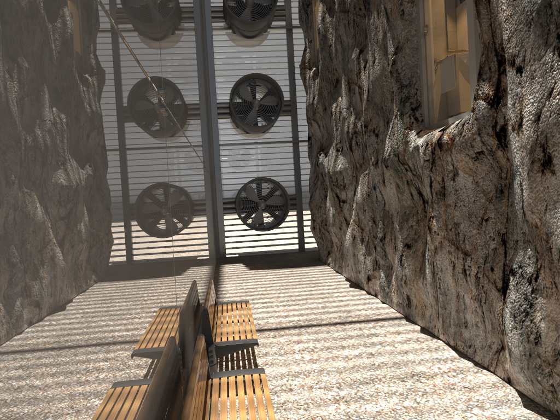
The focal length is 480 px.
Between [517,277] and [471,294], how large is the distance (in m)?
0.92

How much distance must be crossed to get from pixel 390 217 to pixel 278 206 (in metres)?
7.24

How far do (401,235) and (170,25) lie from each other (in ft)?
14.1

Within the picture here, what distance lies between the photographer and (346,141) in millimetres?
9759

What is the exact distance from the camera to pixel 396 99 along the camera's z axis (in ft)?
21.5

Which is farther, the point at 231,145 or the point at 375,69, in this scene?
the point at 231,145

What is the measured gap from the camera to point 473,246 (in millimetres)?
4901

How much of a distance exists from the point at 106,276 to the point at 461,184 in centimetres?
431

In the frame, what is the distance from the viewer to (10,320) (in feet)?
2.71

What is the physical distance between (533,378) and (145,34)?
3804 mm

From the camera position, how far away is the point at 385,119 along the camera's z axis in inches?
296

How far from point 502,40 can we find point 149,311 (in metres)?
3.81

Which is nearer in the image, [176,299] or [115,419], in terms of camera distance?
[115,419]

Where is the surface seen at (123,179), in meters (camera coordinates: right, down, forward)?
(-0.59, -0.11, 1.82)

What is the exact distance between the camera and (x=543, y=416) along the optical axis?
382 centimetres

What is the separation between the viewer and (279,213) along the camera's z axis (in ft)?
51.9

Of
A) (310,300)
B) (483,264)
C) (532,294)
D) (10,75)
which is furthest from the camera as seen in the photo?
(310,300)

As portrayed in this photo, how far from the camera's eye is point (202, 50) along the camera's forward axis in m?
12.9

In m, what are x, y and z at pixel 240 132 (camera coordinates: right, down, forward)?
(-1.26, -2.49, 15.63)

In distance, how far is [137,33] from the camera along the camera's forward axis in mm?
2356

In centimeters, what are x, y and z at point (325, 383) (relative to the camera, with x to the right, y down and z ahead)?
(45, 169, 473)

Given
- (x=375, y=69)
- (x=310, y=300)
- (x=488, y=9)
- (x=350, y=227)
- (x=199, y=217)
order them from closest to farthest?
(x=488, y=9)
(x=199, y=217)
(x=375, y=69)
(x=310, y=300)
(x=350, y=227)

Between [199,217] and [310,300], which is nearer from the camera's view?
[199,217]
